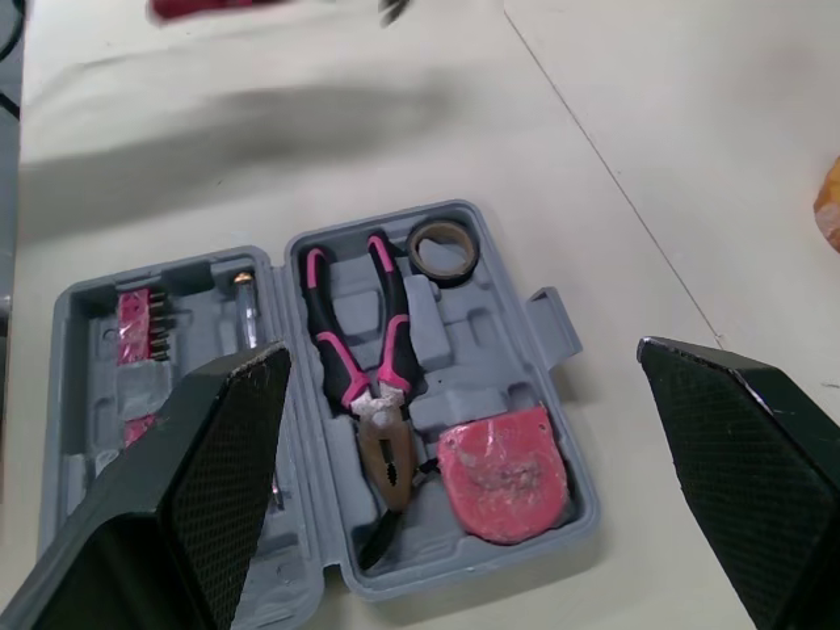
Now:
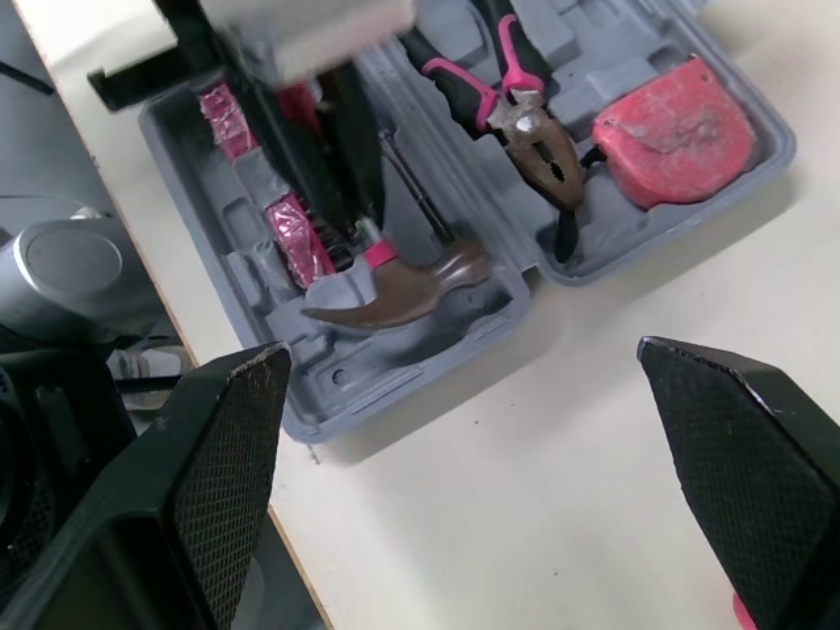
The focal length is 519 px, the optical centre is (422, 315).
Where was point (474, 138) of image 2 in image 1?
[333, 416]
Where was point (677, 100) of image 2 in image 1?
[512, 442]
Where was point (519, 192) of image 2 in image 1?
[352, 482]
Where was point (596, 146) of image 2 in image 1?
[436, 458]
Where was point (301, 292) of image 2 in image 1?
hidden
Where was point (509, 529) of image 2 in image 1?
out of view
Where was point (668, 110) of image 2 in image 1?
[502, 449]
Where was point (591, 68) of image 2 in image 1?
[455, 384]
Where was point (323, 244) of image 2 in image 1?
hidden
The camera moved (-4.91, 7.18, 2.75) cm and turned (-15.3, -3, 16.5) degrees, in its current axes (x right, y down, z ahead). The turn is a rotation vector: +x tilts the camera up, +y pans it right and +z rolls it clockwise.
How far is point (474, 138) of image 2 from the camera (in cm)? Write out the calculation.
Same point in image 1: (333, 416)
Lens distortion: small
Without the rotation = (333, 416) rotated by (15.3, 3, -16.5) degrees = (374, 294)
Shift in y = 294 - 138 = 156 px
Pixels from centre = 294 - 315 = -21 px
Depth = (focal length · move down - pixels from centre · move ahead) / shift = (519 · 7.18 - (-21) · 2.75) / 156 = (3726.42 - (-57.75)) / 156 = 3784.17 / 156 = 24.3 cm
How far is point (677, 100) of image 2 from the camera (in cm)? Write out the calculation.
Same point in image 1: (512, 442)
Lens distortion: small
Without the rotation = (512, 442) rotated by (15.3, 3, -16.5) degrees = (550, 269)
Shift in y = 269 - 100 = 169 px
Pixels from centre = 269 - 315 = -46 px
Depth = (focal length · move down - pixels from centre · move ahead) / shift = (519 · 7.18 - (-46) · 2.75) / 169 = (3726.42 - (-126.5)) / 169 = 3852.92 / 169 = 22.8 cm
